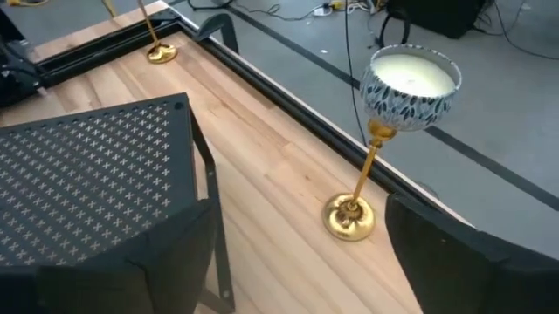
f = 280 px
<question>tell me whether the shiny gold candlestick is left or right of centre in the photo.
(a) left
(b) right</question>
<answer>a</answer>
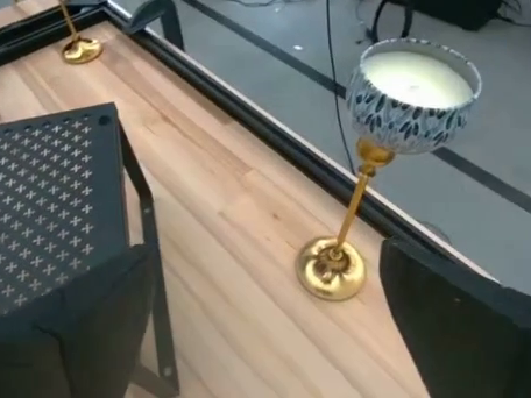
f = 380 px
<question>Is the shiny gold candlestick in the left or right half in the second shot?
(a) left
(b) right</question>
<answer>a</answer>
